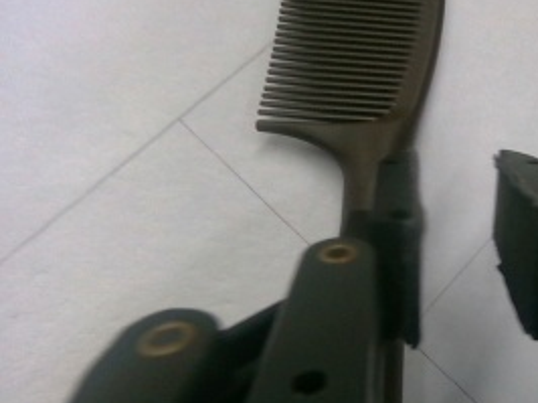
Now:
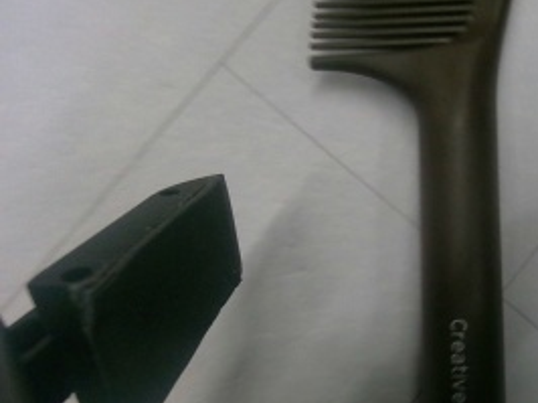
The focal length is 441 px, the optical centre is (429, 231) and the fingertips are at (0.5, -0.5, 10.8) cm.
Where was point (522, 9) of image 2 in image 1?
[438, 100]
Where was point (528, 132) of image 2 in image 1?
[436, 197]
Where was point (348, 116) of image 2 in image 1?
[286, 172]
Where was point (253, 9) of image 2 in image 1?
[213, 78]
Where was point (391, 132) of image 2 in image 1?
[320, 189]
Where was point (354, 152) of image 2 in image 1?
[287, 203]
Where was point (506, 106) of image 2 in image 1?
[420, 175]
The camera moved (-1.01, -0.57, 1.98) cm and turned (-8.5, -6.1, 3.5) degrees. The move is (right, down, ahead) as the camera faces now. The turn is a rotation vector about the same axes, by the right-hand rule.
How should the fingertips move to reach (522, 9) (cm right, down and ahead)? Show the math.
Match in image 1: (438, 100)
Lens distortion: small
With the camera's turn undone = (438, 100) rotated by (8.5, 6.1, -3.5) degrees = (477, 22)
Shift in x = 477 - 522 = -45 px
Pixels from centre = 477 - 429 = 48 px
Depth = (focal length × move right - pixels from centre × move ahead) / shift = (441 × (-1.01) - 48 × 1.98) / (-45) = (-445.41 - 95.04) / (-45) = -540.45 / (-45) = 12.0 cm
Right of the camera = (x - centre x) × depth / focal length = (522 - 429) × 12.0 / 441 = 2.5 cm
Down from the camera = (y - centre y) × depth / focal length = (9 - 231) × 12.0 / 441 = -6.0 cm
From the fingertips = (right, down, depth) - fingertips = (2.5, -6.0, 12.0) - (0.5, -0.5, 10.8) = (2.0, -5.5, 1.2) cm
Is that point where the fingertips would close? no
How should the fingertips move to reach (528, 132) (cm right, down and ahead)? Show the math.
Match in image 1: (436, 197)
Lens distortion: small
With the camera's turn undone = (436, 197) rotated by (8.5, 6.1, -3.5) degrees = (480, 128)
Shift in x = 480 - 528 = -48 px
Pixels from centre = 480 - 429 = 51 px
Depth = (focal length × move right - pixels from centre × move ahead) / shift = (441 × (-1.01) - 51 × 1.98) / (-48) = (-445.41 - 100.98) / (-48) = -546.39 / (-48) = 11.4 cm
Right of the camera = (x - centre x) × depth / focal length = (528 - 429) × 11.4 / 441 = 2.6 cm
Down from the camera = (y - centre y) × depth / focal length = (132 - 231) × 11.4 / 441 = -2.6 cm
From the fingertips = (right, down, depth) - fingertips = (2.6, -2.6, 11.4) - (0.5, -0.5, 10.8) = (2.1, -2.1, 0.6) cm
Is that point where the fingertips would close? no
